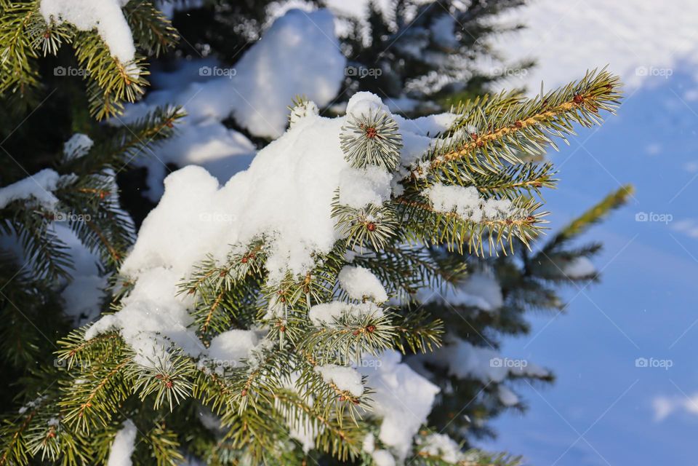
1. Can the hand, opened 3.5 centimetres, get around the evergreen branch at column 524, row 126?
no
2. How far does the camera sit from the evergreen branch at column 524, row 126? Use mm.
526 millimetres from the camera.
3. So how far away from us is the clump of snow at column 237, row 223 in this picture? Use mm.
About 624 millimetres from the camera.
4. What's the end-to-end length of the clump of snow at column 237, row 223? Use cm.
That's around 31.8 centimetres.
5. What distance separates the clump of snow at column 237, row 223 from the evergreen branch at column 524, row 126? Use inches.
The distance is about 9.3 inches.
